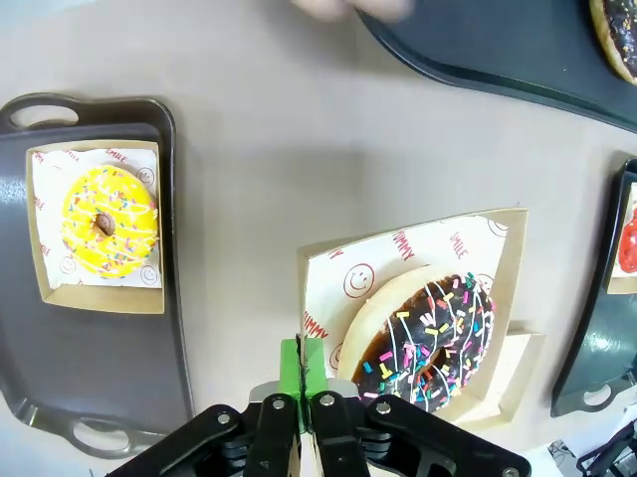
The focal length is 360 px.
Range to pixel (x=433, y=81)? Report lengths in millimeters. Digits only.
295
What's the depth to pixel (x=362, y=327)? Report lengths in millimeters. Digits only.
151
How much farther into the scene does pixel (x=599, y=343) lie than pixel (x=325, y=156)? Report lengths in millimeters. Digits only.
81
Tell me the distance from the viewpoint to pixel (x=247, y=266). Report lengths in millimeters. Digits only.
327
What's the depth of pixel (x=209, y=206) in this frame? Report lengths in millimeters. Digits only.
307
